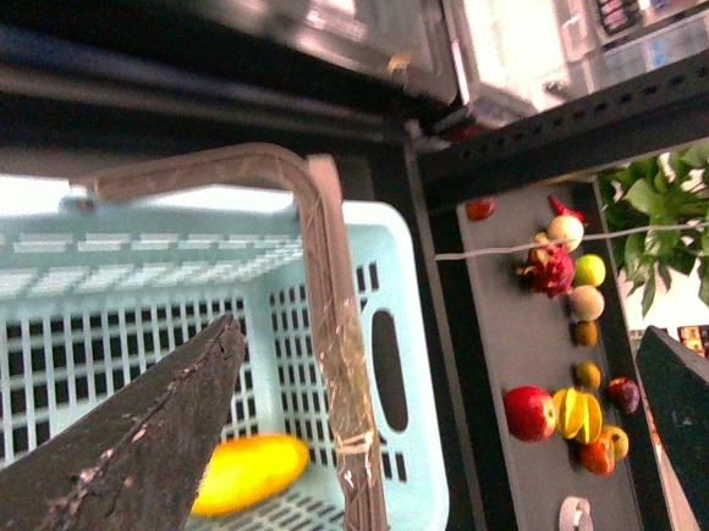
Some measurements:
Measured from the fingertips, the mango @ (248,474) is 39 cm away.
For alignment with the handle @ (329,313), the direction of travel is left.
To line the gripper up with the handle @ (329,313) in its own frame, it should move 3 cm left and 5 cm down.
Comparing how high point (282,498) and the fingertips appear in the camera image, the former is lower.
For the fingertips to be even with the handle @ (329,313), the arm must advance 8 cm.
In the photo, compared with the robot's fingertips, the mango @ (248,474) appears lower.
